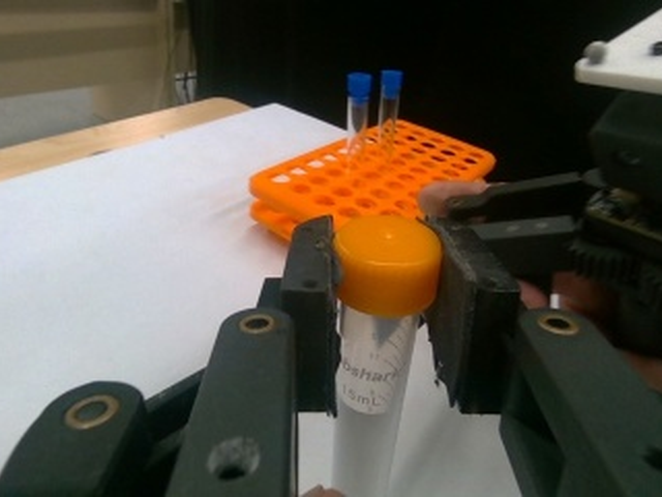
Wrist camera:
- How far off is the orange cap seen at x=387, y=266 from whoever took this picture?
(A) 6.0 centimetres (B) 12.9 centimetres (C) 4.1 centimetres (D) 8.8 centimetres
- (D)
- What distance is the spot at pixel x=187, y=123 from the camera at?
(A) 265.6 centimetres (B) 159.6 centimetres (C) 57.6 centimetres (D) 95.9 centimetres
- (C)
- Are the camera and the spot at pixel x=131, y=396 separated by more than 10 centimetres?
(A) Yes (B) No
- (B)
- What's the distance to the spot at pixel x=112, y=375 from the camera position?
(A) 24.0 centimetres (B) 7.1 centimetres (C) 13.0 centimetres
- (A)
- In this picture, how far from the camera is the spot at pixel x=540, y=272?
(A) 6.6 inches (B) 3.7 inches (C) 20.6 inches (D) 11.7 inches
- (A)
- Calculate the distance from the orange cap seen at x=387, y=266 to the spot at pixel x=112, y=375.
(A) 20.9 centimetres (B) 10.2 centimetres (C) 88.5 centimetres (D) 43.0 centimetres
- (A)
